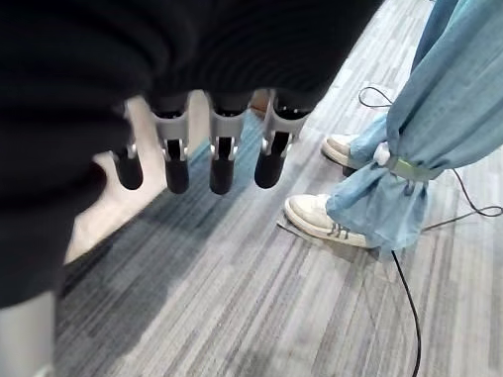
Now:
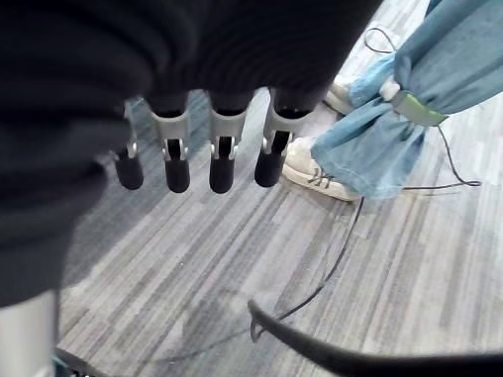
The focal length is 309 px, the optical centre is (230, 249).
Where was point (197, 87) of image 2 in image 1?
on the gripper
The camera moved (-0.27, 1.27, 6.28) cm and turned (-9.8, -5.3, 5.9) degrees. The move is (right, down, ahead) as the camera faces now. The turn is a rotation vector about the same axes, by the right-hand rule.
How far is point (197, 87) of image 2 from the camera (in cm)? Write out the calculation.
In image 1: it moves with the camera, so can't triangulate
Depth ≈ 8.4 cm
